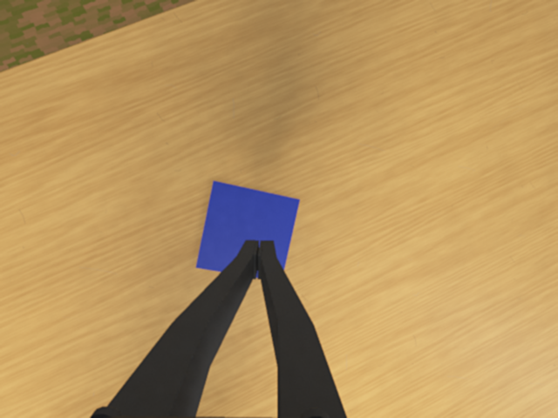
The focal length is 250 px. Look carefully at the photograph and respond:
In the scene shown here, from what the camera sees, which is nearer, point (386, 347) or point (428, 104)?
point (428, 104)

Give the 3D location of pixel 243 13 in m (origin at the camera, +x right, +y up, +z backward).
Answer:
(-0.035, 0.196, -0.252)

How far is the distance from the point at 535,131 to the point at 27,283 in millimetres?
588

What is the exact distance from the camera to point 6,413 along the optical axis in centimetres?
25.5

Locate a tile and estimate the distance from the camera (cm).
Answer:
(243, 222), 26.8 cm

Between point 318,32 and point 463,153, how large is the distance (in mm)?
215

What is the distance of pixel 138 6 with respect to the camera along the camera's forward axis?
780 mm

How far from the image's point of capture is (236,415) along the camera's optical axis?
28.9 cm

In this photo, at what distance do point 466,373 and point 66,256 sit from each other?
48.8cm

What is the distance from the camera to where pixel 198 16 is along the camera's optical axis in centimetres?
24.7

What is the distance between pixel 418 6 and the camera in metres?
0.275

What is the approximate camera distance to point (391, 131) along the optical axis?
0.931 feet

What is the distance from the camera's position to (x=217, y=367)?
11.05 inches

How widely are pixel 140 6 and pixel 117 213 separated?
2.839ft

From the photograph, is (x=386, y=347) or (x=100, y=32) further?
(x=100, y=32)

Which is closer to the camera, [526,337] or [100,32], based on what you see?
[526,337]

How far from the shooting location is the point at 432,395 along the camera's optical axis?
322 mm

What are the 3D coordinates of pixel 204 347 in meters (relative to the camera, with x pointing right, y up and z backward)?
(-0.023, -0.043, -0.078)
